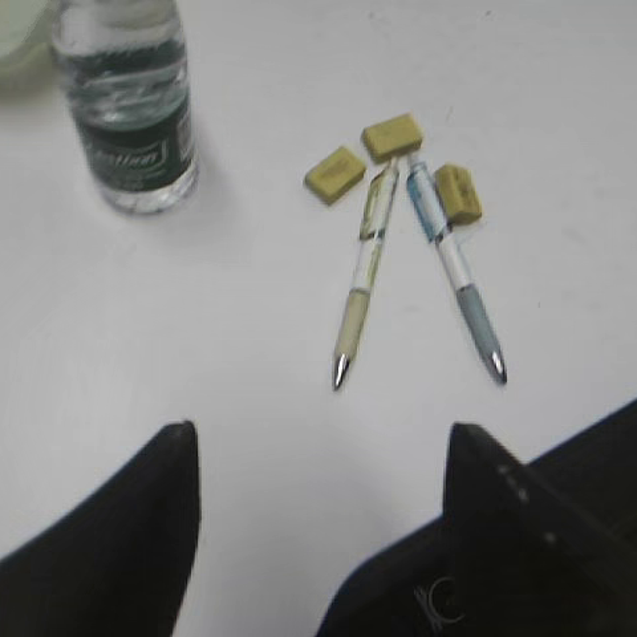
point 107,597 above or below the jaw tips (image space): below
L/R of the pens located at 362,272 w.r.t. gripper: right
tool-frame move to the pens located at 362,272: 1.1 inches right; 1.7 inches down; 9.6 inches forward
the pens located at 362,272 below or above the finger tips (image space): above
